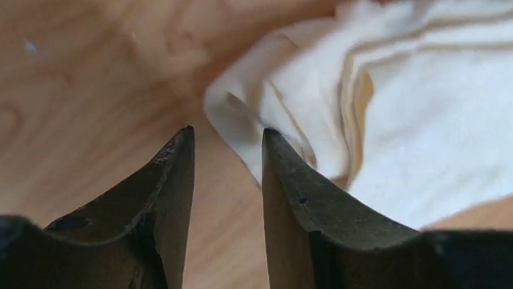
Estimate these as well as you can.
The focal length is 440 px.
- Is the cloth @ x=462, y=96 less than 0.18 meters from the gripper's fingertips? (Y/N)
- Y
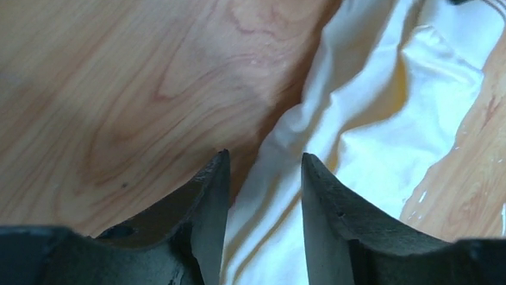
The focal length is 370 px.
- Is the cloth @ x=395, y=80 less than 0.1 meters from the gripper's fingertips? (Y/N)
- Y
